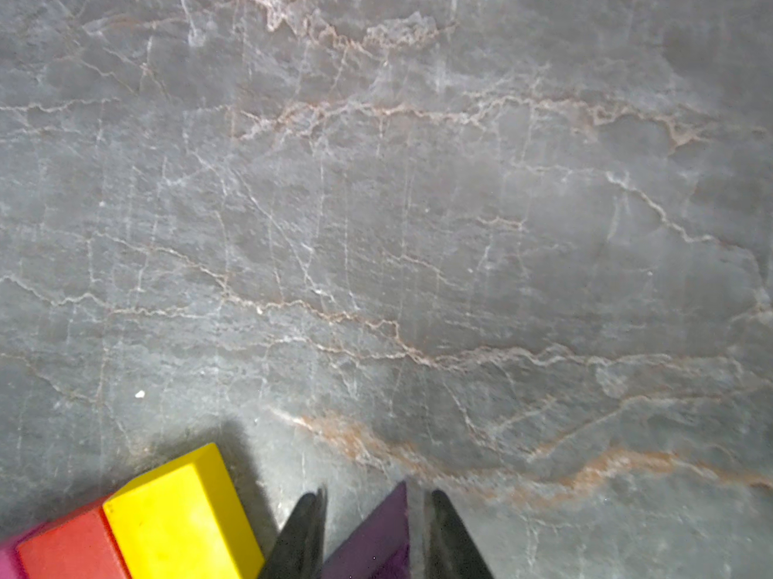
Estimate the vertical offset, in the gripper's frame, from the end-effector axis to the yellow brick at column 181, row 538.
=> down by 2.2 cm
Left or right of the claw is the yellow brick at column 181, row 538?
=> left
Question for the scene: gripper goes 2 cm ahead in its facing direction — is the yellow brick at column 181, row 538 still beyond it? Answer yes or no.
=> no
